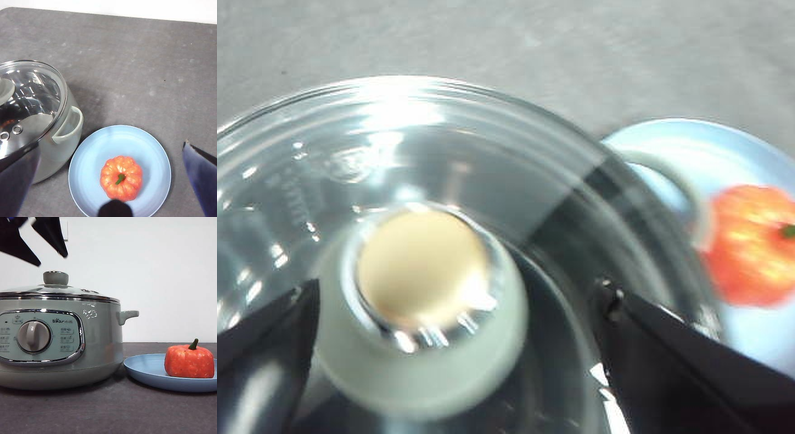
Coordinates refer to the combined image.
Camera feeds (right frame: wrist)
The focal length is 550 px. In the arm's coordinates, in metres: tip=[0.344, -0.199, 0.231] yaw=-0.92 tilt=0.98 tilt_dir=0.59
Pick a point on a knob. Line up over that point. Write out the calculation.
Knob: at (423, 293)
Where the gripper would land: (449, 325)
Offset right in the picture ~ -0.008 m
Offset up in the picture ~ 0.008 m
Picture right, in the arm's axes = (cos(yaw), sin(yaw)) = (cos(-0.92), sin(-0.92)) = (0.606, -0.796)
Picture up, in the arm's axes = (-sin(yaw), cos(yaw)) = (0.796, 0.606)
Move = offset right * picture right + offset up * picture up = -0.008 * (0.606, -0.796) + 0.008 * (0.796, 0.606) = (0.002, 0.011) m
New position = tip + move = (0.344, -0.199) + (0.002, 0.011) = (0.346, -0.188) m
Length of the move = sqrt(0.002**2 + 0.011**2) = 0.011 m
Already lined up (within 0.02 m)? 0.011 < 0.02, so yes
